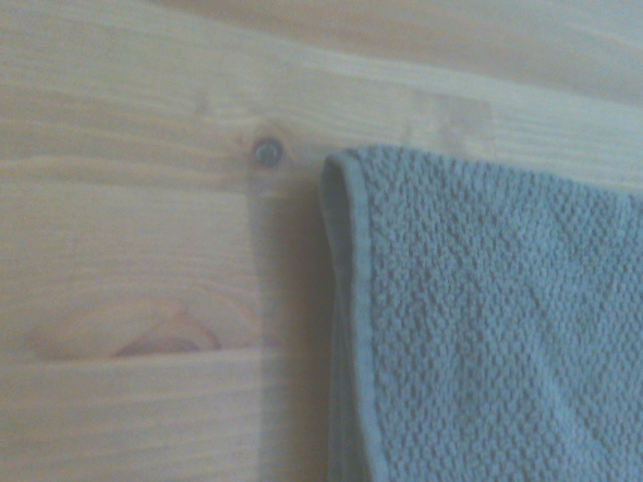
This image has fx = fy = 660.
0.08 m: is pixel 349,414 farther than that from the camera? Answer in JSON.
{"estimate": true}
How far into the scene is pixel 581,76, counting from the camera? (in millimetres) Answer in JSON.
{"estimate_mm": 315}
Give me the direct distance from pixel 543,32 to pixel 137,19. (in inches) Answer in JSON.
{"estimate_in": 7.6}
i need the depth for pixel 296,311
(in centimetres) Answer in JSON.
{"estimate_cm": 20.7}
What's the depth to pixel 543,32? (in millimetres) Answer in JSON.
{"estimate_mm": 307}
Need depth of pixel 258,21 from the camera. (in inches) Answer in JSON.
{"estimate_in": 8.8}
